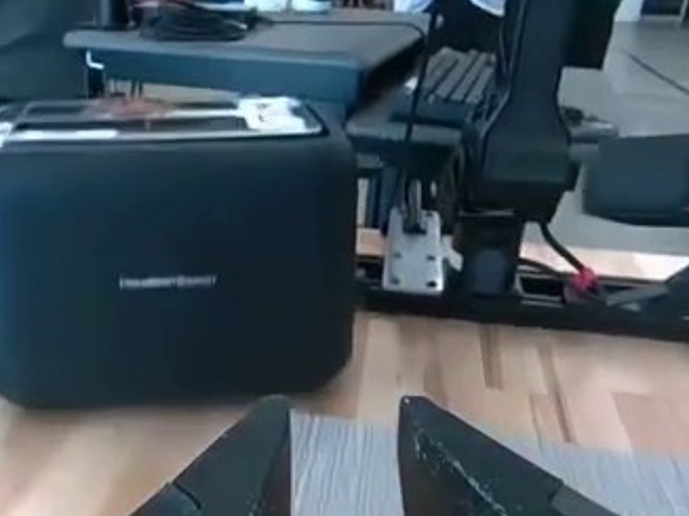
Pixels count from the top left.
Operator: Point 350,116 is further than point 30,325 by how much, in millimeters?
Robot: 537
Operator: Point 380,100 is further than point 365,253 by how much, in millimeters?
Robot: 314
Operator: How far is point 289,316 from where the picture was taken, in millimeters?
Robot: 422
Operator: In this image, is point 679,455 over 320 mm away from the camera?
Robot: Yes.
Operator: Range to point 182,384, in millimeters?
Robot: 421
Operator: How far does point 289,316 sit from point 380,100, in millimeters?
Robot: 590
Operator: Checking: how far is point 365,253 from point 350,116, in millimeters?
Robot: 333
